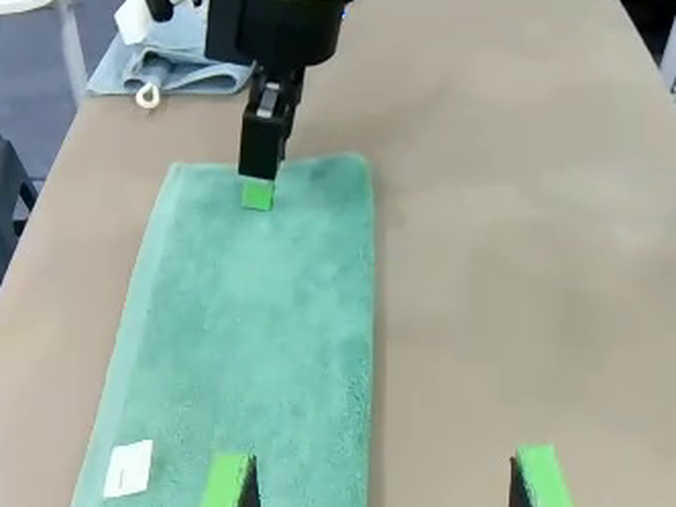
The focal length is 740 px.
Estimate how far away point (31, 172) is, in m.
1.940
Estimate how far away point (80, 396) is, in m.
0.456
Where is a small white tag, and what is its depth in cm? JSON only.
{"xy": [131, 461], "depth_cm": 42.6}
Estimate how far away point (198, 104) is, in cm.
66.9
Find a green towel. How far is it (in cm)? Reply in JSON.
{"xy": [245, 343], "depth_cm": 49.1}
